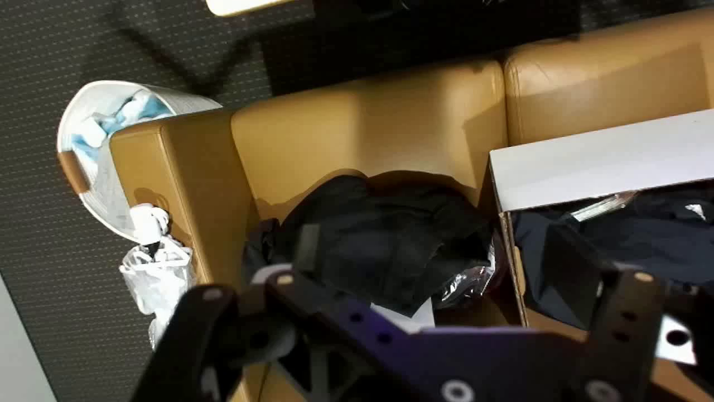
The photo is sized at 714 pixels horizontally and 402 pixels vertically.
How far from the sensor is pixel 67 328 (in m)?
1.636

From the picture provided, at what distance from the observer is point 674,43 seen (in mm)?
754

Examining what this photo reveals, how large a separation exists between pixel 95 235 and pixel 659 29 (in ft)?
5.721

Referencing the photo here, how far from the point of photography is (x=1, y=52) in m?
1.353

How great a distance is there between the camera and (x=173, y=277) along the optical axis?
25.43 inches

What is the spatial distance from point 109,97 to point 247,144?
508 mm

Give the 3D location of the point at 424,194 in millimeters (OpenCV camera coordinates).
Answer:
(129, -16, 816)

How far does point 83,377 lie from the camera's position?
1703 mm

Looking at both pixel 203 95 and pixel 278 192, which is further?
pixel 203 95

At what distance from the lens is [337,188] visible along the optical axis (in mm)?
833

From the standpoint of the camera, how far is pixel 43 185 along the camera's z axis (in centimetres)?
146.3

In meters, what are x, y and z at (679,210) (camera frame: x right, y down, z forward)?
(0.503, 0.012, 0.645)

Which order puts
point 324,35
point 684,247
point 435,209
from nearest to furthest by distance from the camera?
point 684,247, point 435,209, point 324,35

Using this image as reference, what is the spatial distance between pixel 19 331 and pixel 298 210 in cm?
152.8

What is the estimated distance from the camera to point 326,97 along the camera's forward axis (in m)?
0.875

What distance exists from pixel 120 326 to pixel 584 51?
176.1 centimetres

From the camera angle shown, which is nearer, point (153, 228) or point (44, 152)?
point (153, 228)
